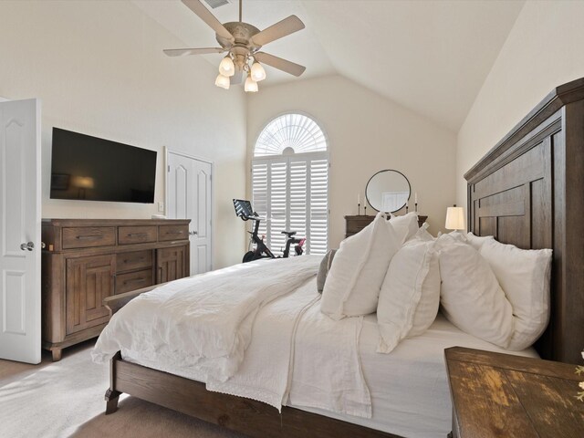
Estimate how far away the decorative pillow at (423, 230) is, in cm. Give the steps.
Edges: (410, 238), (435, 238)
True size ~ 17.6 cm
Size in pixels = 435 - 410 = 25 px
Focal length ~ 300 px
Depth = focal length * true size / size in pixels = 300 * 17.6 / 25 = 211.2 cm
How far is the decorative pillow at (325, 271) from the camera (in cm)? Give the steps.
Edges: (333, 249), (318, 292)
True size ~ 27.0 cm
Size in pixels = sqrt((333 - 318)**2 + (292 - 249)**2) = 46 px
Depth = focal length * true size / size in pixels = 300 * 27.0 / 46 = 176.1 cm
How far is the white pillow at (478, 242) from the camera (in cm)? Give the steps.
Edges: (466, 234), (494, 238)
True size ~ 17.7 cm
Size in pixels = sqrt((494 - 466)**2 + (238 - 234)**2) = 28 px
Depth = focal length * true size / size in pixels = 300 * 17.7 / 28 = 189.6 cm
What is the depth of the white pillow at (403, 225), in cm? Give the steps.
Edges: (391, 217), (406, 241)
True size ~ 18.8 cm
Size in pixels = sqrt((406 - 391)**2 + (241 - 217)**2) = 28 px
Depth = focal length * true size / size in pixels = 300 * 18.8 / 28 = 201.4 cm
